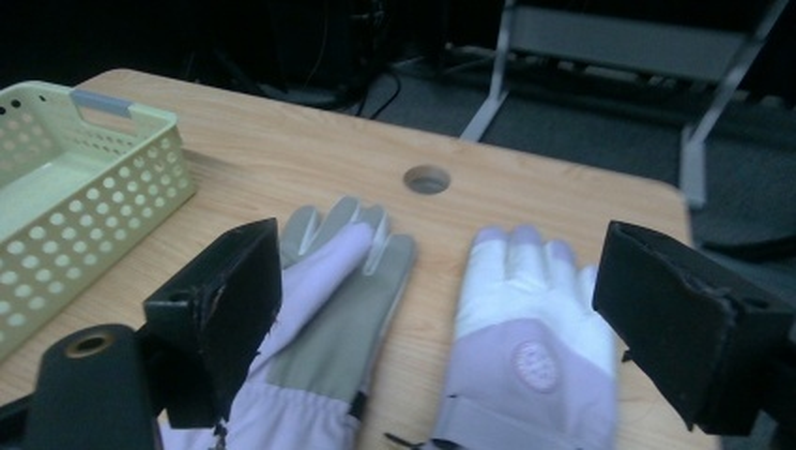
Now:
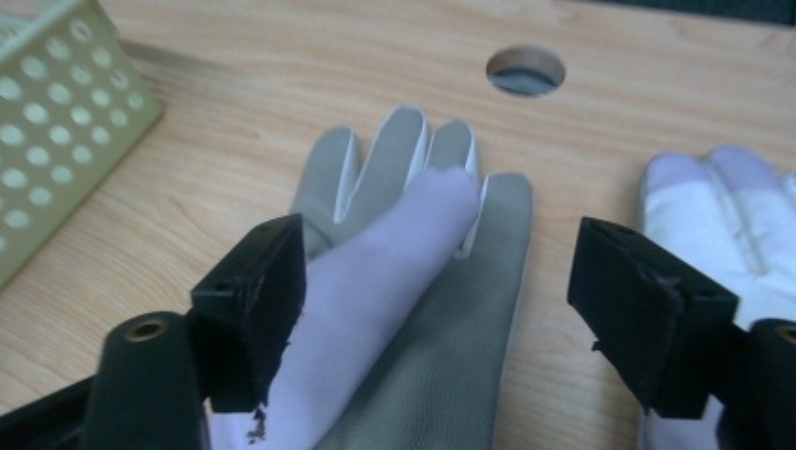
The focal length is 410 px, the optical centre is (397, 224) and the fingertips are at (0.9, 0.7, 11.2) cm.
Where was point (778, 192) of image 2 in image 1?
[535, 245]
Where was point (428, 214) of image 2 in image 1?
[345, 243]
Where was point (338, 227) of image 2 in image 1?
[300, 257]
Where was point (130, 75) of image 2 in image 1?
[183, 169]
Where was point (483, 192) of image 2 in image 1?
[386, 241]
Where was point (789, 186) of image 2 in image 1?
[547, 245]
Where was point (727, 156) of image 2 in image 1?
[521, 229]
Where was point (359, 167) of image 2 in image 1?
[317, 227]
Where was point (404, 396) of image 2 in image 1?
[323, 338]
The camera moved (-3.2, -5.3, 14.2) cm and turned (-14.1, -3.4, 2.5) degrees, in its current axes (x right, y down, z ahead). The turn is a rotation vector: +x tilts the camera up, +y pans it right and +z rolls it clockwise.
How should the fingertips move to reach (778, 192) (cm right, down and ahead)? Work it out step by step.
Match in image 1: (535, 245)
Lens distortion: small
Without the rotation = (535, 245) rotated by (14.1, 3.4, -2.5) degrees = (564, 135)
Disparity in x = 564 - 778 = -214 px
Pixels from centre = 564 - 397 = 167 px
Depth = (focal length * move right - pixels from centre * move ahead) / disparity = (410 * (-3.2) - 167 * 14.2) / (-214) = (-1312 - 2371.4) / (-214) = -3683.4 / (-214) = 17.2 cm
Right of the camera: about 16.2 cm
Down from the camera: about -1.4 cm
From the fingertips = (right, down, depth) - fingertips = (16.2, -1.4, 17.2) - (0.9, 0.7, 11.2) = (15.3, -2.1, 6.0) cm
Would closing now pinch that exact spot? no
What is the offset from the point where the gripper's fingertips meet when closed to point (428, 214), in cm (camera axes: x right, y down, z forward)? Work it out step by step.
Match in image 1: (345, 243)
Lens distortion: small
Without the rotation = (345, 243) rotated by (14.1, 3.4, -2.5) degrees = (368, 143)
Disparity in y = 143 - 214 = -71 px
Pixels from centre = 143 - 224 = -81 px
Depth = (focal length * move down - pixels from centre * move ahead) / disparity = (410 * (-5.3) - (-81) * 14.2) / (-71) = (-2173 - (-1150.2)) / (-71) = -1022.8 / (-71) = 14.4 cm
Right of the camera = (x - centre x) * depth / focal length = (428 - 397) * 14.4 / 410 = 1.1 cm
Down from the camera = (y - centre y) * depth / focal length = (214 - 224) * 14.4 / 410 = -0.4 cm
From the fingertips = (right, down, depth) - fingertips = (1.1, -0.4, 14.4) - (0.9, 0.7, 11.2) = (0.2, -1.1, 3.2) cm
Would closing now pinch that exact spot? no
